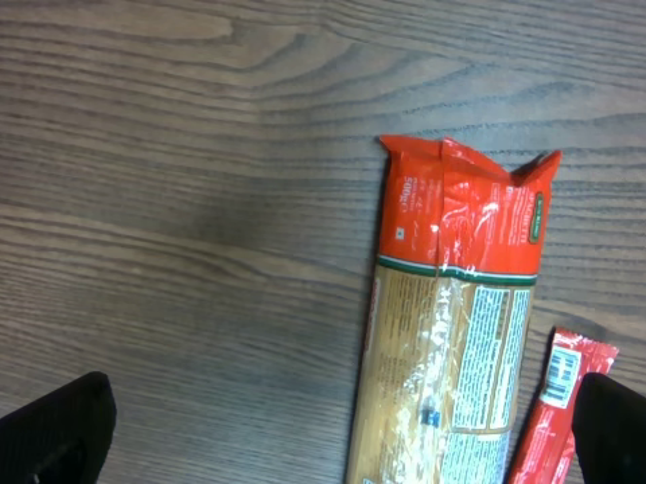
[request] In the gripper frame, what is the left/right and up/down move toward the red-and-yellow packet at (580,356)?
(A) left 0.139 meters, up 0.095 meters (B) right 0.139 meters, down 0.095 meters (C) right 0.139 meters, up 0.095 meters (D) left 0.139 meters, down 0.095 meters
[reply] B
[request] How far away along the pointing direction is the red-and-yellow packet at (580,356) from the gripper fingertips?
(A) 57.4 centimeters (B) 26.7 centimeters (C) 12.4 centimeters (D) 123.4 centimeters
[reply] C
